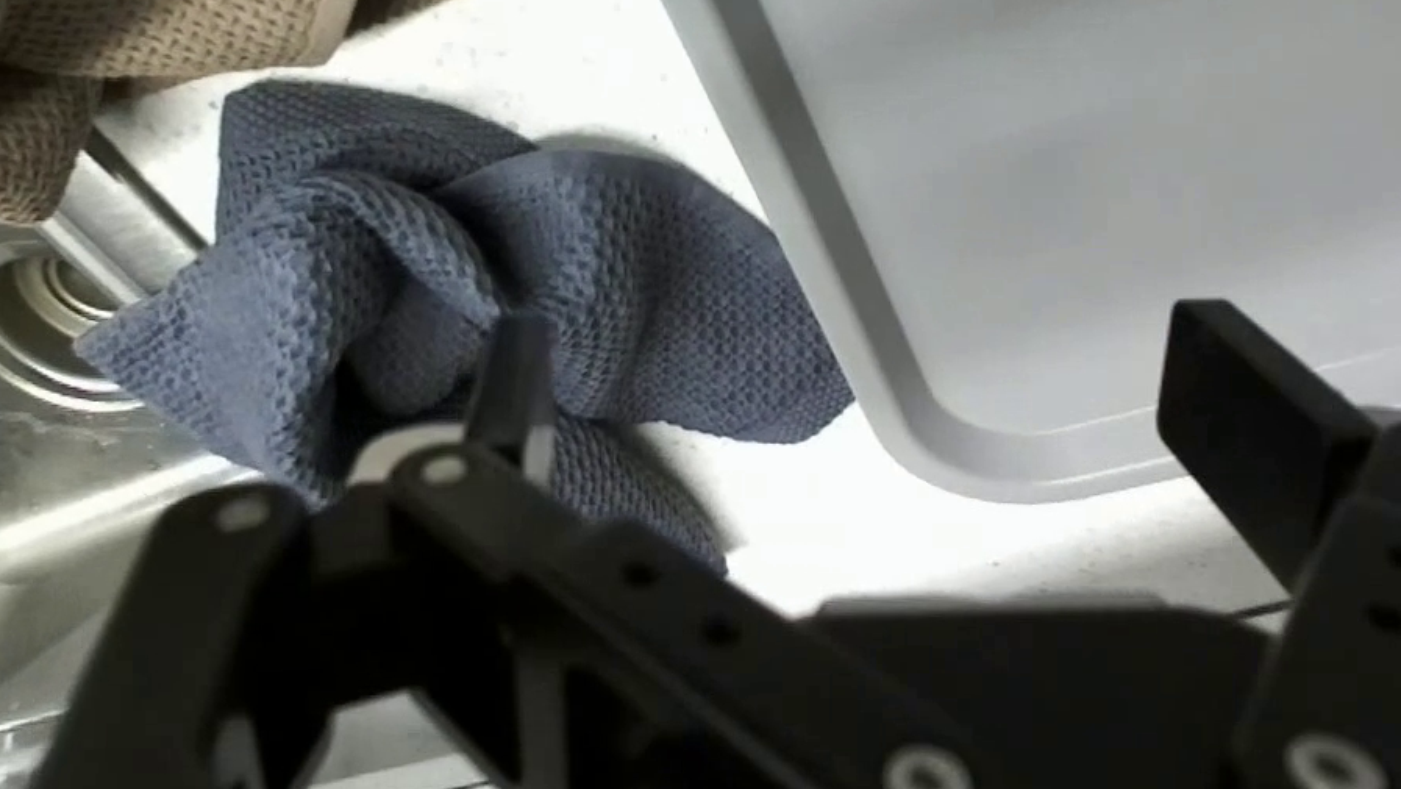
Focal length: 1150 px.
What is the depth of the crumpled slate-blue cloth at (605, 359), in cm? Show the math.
Physical size ≈ 20.5 cm
Opposite edges: (196, 257), (837, 417)
Size in pixels = √((837 - 196)² + (417 - 257)²) = 661 px
Distance = focal length × physical size / size in pixels = 1150 × 20.5 / 661 = 35.7 cm
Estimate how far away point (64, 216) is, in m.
0.360
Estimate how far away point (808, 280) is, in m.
0.339
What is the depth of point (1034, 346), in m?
0.356
